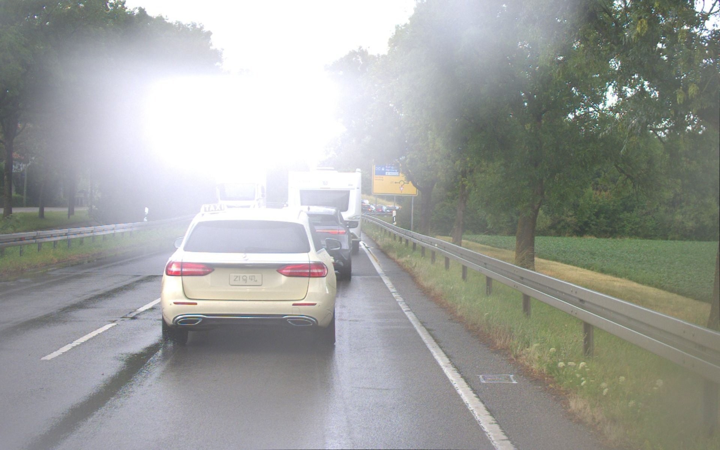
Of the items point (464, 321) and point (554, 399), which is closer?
point (554, 399)

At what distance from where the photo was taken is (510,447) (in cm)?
804

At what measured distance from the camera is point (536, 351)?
1247 centimetres

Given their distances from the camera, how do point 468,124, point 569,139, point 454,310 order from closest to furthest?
1. point 454,310
2. point 569,139
3. point 468,124

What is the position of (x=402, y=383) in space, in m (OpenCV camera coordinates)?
(0.39, 1.40, 11.05)

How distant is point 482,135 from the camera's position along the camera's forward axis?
1387 inches

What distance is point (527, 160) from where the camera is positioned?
112 feet

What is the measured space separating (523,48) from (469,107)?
235 cm

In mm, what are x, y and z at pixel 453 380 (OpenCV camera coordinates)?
(813, 1353, 10927)

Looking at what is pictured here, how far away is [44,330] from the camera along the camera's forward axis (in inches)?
598

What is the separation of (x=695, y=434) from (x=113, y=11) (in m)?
50.3

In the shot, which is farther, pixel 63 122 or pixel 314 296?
pixel 63 122

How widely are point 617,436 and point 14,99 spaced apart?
5254cm

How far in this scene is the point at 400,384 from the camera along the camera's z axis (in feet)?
35.8

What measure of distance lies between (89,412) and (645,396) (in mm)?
4124

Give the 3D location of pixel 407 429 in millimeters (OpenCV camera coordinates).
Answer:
(342, 1419, 8787)

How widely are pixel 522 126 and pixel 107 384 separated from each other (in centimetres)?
2402

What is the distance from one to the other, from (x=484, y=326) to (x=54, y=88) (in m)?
44.4

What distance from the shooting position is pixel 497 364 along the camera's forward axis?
478 inches

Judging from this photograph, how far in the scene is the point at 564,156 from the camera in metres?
34.0

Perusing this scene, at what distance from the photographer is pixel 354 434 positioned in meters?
8.56

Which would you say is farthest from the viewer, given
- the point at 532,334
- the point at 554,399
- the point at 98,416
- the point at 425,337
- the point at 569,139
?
the point at 569,139
